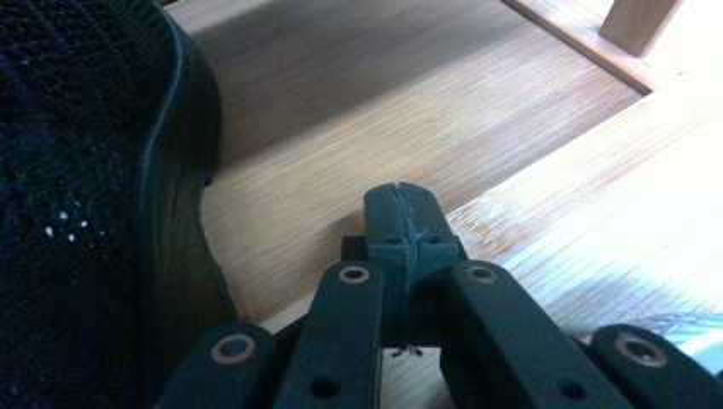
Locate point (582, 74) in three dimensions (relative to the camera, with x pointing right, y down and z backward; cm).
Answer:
(8.8, -5.2, -14.7)

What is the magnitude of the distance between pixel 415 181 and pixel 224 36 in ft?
0.409

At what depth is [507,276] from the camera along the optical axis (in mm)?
72

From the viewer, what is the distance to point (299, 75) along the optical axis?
0.164 m

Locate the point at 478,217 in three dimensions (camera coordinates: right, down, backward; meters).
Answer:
(0.037, 0.004, -0.119)

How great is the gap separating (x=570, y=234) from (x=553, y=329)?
72 mm

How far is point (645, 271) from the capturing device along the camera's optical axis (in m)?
0.111

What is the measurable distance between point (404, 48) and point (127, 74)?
4.35 inches

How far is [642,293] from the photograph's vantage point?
0.108 meters

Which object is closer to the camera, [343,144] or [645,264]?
[645,264]

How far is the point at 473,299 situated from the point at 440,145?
8.4cm

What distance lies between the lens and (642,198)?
0.401 feet

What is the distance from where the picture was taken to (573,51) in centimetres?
15.3

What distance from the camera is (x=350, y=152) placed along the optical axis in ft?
0.463

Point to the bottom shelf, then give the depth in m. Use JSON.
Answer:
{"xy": [341, 111], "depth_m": 0.151}

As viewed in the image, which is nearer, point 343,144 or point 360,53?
point 343,144

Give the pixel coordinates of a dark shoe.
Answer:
(87,171)

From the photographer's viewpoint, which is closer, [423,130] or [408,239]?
[408,239]

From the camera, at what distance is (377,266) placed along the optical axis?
79 mm
